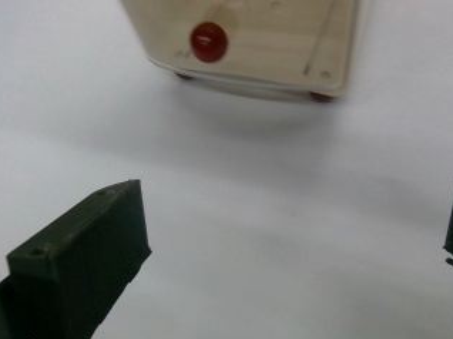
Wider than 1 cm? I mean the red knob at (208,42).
Yes.
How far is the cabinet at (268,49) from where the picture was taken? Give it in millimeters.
192 mm.
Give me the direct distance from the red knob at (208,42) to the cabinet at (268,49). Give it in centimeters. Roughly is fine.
4 cm.
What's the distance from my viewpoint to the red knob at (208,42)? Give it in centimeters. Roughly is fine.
18 cm.
